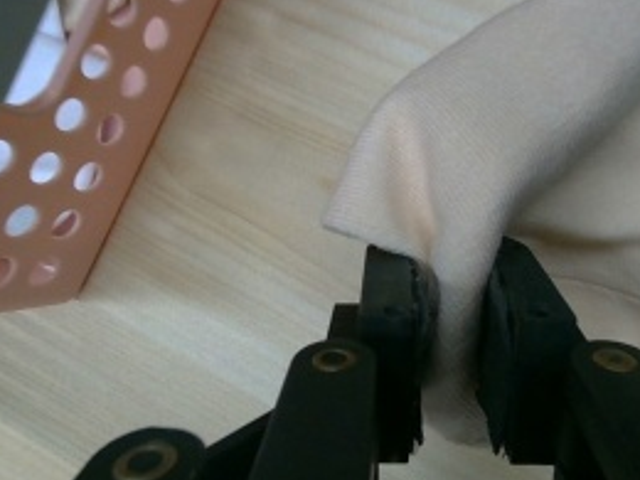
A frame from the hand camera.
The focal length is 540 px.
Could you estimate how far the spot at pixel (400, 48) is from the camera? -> Around 16.2 cm
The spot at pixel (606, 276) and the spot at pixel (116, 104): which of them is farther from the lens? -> The spot at pixel (116, 104)
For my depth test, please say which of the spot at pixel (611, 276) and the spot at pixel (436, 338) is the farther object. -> The spot at pixel (611, 276)
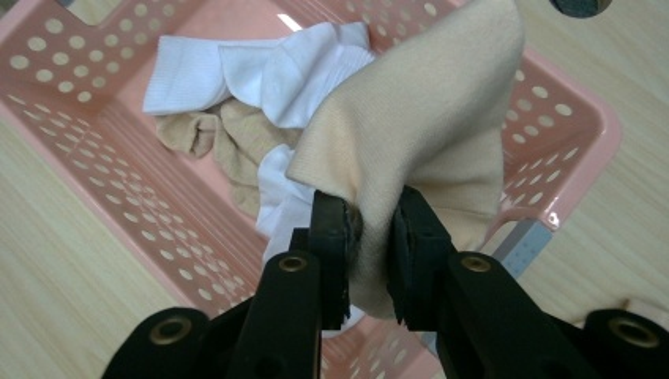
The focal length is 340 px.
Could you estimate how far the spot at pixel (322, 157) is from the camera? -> Around 9.2 cm
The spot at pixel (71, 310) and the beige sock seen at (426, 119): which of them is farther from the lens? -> The spot at pixel (71, 310)
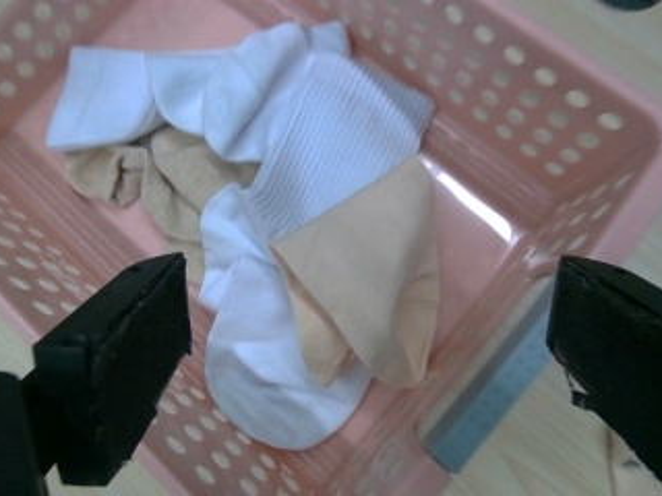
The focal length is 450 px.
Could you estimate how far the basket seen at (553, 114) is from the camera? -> Around 19.2 cm
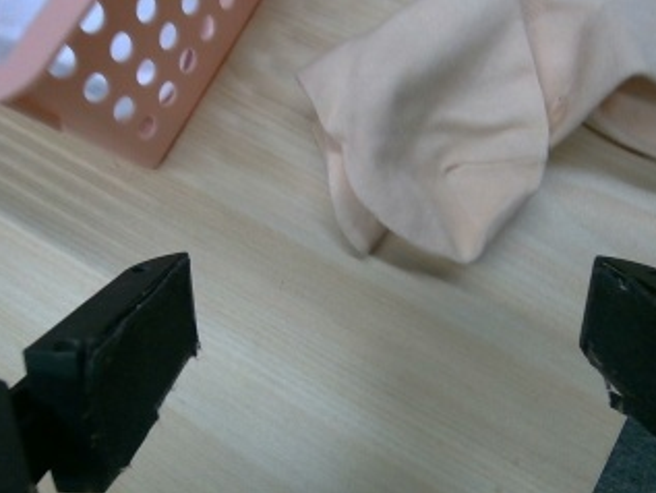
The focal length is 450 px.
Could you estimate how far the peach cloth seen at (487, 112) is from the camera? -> Around 17.6 cm
